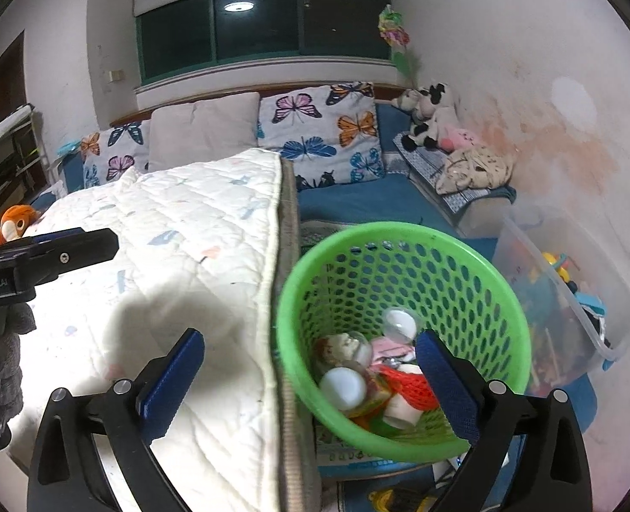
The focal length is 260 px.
Query: please estimate depth for point (459,363)
In inches, please. Number only.
Result: 3.1
Query: What's the depth of point (217,216) in this frame, in inches? Number only.
Result: 14.8
Query: Could you estimate how far point (370,139) is from the camera, in inches? Number only.
Result: 44.8
Query: Depth to the green perforated basket @ (470,280), please. In inches, please. Number only.
Result: 11.8
